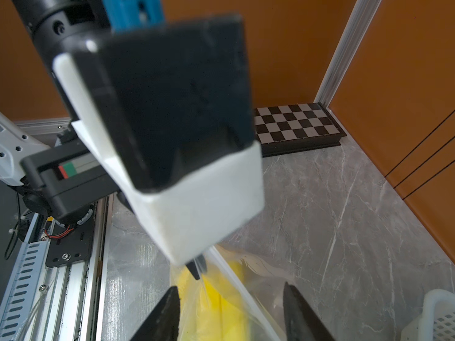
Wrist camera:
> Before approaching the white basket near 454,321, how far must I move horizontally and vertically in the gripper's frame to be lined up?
337 mm to the right; 234 mm down
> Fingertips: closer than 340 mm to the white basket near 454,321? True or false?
false
